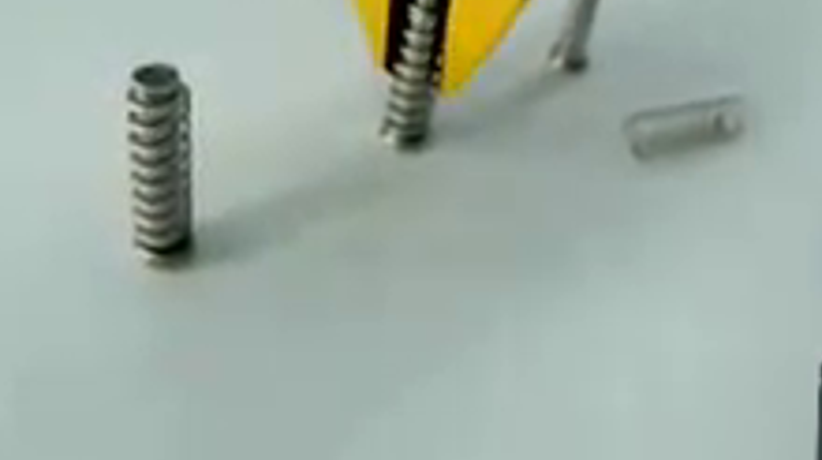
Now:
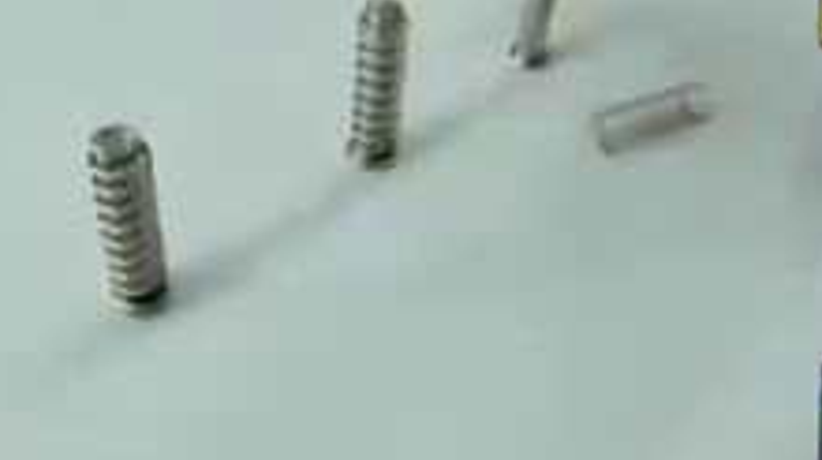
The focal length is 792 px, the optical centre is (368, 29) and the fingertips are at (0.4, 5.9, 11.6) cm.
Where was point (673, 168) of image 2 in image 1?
[703, 179]
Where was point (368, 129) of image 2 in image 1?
[403, 109]
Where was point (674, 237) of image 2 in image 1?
[699, 242]
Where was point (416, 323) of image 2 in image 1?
[438, 302]
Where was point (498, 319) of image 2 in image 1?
[520, 306]
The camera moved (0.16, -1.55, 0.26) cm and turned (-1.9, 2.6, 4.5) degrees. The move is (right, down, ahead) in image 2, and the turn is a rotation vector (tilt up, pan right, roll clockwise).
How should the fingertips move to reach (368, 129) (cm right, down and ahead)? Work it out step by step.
Same point in image 1: (403, 109)
Lens distortion: small
Corrected for the turn = (403, 109) rotated by (1.9, -2.6, -4.5) degrees = (372, 81)
Shift in y = 81 − 129 = -48 px
Pixels from centre = 81 − 29 = 52 px
Depth = (focal length × move down − pixels from centre × move ahead) / shift = (792 × (-1.55) − 52 × 0.26) / (-48) = (-1227.6 − 13.52) / (-48) = -1241.12 / (-48) = 25.9 cm
Right of the camera = (x − centre x) × depth / focal length = (368 − 368) × 25.9 / 792 = 0.0 cm
Down from the camera = (y − centre y) × depth / focal length = (129 − 29) × 25.9 / 792 = 3.3 cm
Offset = (right, down, depth) − fingertips = (0.0, 3.3, 25.9) − (0.4, 5.9, 11.6) = (-0.4, -2.6, 14.3) cm
Between the fingers? no
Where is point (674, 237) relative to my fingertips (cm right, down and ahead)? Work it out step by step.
Same point in image 1: (699, 242)
Lens distortion: noticeable, but triangulation still works here
Corrected for the turn = (699, 242) rotated by (1.9, -2.6, -4.5) degrees = (669, 186)
Shift in y = 186 − 237 = -51 px
Pixels from centre = 186 − 29 = 157 px
Depth = (focal length × move down − pixels from centre × move ahead) / shift = (792 × (-1.55) − 157 × 0.26) / (-51) = (-1227.6 − 40.82) / (-51) = -1268.42 / (-51) = 24.9 cm
Right of the camera ≈ 10.4 cm
Down from the camera ≈ 7.1 cm
Offset = (right, down, depth) − fingertips = (10.4, 7.1, 24.9) − (0.4, 5.9, 11.6) = (10.0, 1.2, 13.3) cm
Between the fingers? no
